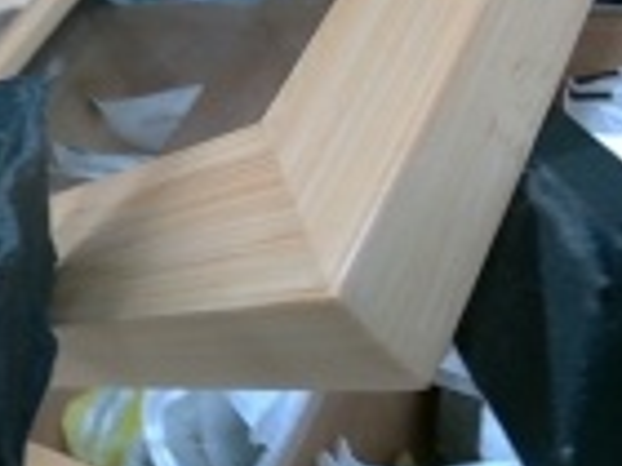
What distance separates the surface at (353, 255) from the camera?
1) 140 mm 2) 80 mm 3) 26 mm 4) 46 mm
2
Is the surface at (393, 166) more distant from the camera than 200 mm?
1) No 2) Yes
1
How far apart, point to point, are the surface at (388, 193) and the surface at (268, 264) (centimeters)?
1.3 cm
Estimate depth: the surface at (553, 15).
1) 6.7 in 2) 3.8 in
2
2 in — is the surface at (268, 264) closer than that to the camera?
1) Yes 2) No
2
